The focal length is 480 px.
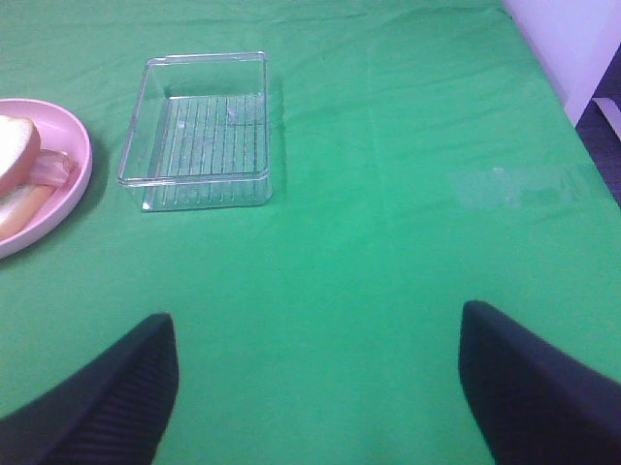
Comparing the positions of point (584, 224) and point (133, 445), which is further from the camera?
point (584, 224)

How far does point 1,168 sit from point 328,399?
340 millimetres

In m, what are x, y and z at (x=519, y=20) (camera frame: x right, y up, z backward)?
(0.288, 0.268, -0.675)

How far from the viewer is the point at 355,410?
34.4 cm

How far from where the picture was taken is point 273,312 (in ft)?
1.287

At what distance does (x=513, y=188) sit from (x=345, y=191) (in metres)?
0.163

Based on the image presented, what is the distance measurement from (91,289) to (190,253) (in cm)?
8.4

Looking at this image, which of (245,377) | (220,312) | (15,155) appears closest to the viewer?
(245,377)

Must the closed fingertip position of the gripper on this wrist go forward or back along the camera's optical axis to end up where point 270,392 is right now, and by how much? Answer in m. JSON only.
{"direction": "forward", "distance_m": 0.232}

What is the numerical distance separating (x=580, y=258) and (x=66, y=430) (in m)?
0.443

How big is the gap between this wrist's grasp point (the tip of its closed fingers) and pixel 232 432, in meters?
0.251

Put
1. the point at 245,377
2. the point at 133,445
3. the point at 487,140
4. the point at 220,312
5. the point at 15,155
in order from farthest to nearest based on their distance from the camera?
1. the point at 487,140
2. the point at 15,155
3. the point at 220,312
4. the point at 245,377
5. the point at 133,445

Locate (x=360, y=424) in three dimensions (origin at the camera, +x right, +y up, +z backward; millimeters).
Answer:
(35, -145, -337)

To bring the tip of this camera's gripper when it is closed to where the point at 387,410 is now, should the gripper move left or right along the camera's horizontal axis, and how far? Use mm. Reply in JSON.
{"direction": "right", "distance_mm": 54}

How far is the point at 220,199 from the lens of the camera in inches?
18.06

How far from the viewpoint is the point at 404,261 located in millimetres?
422

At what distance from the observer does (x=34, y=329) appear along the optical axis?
1.266ft

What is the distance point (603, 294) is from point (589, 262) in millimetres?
31

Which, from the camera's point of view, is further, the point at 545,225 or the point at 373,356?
the point at 545,225

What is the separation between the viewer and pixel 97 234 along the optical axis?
1.459ft

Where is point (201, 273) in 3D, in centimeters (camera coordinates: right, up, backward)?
(-9.4, -5.0, -41.7)

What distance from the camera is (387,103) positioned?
0.559m

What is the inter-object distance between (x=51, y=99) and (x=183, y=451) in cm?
43.6

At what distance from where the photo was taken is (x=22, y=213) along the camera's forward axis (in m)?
0.444

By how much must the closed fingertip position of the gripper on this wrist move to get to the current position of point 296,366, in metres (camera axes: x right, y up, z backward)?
(-0.011, -0.082, -0.243)

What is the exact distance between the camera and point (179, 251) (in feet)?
1.416

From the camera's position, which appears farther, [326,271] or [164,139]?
[164,139]
